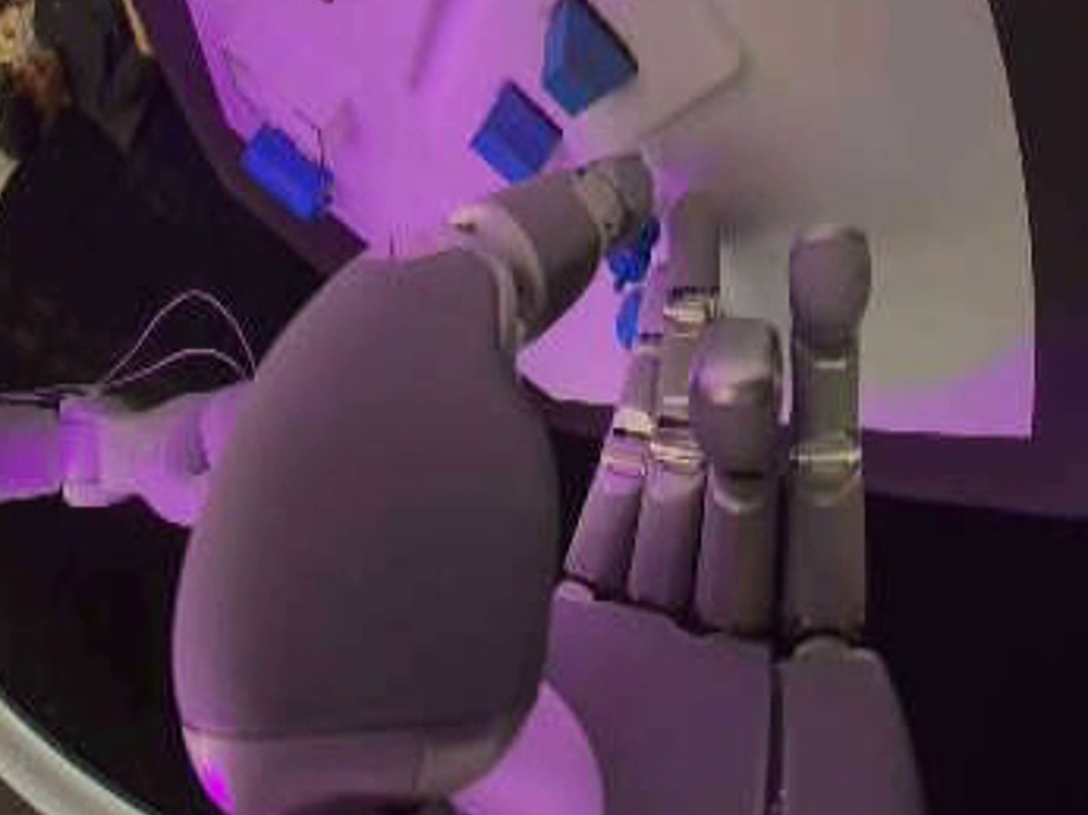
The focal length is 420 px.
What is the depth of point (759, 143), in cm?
9.9
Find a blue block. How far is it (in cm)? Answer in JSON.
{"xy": [586, 58], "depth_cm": 8.7}
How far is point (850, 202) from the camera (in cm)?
9.5
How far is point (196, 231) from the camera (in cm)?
58.7
